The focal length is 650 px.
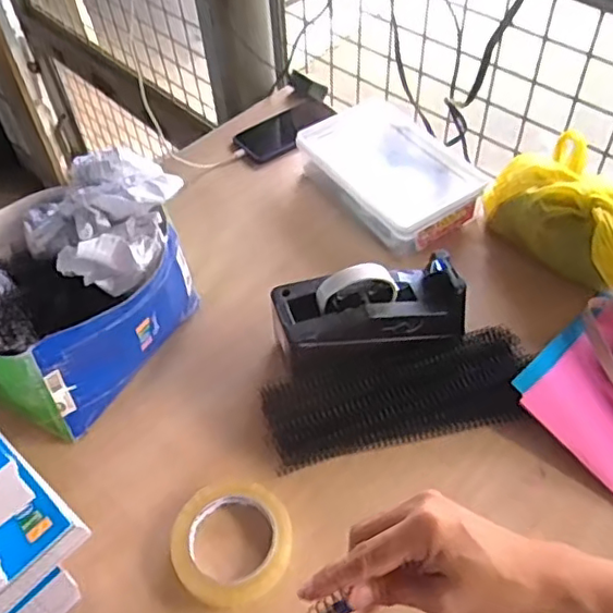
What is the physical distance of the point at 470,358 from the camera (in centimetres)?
68.6

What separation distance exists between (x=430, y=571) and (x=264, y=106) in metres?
0.85

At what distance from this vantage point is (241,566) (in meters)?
0.59

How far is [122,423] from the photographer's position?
0.70 metres

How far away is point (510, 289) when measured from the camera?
2.754 feet

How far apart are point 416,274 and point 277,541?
0.32 m

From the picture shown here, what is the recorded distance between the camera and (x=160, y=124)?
1.49 meters

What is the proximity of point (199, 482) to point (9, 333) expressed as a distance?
237mm

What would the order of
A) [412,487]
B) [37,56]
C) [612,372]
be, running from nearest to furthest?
1. [412,487]
2. [612,372]
3. [37,56]

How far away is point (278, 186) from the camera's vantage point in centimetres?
92.3

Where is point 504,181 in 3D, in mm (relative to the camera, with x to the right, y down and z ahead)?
(250, -158, 806)

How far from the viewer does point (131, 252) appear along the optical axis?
0.64m

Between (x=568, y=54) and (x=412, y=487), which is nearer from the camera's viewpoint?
(x=412, y=487)

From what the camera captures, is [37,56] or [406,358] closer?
[406,358]

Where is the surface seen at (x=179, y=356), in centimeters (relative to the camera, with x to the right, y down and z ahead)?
(-14.6, 5.7, 74.8)

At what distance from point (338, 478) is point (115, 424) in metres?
0.25

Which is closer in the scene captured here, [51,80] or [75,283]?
[75,283]

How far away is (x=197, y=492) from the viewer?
62.8cm

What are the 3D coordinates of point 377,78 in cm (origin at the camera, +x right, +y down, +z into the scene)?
(11.0, -35.2, 98.9)

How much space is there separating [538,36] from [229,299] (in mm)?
483

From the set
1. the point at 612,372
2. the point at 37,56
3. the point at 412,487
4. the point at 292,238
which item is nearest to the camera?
the point at 412,487

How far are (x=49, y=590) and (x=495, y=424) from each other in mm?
439

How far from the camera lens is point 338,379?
67.0 centimetres
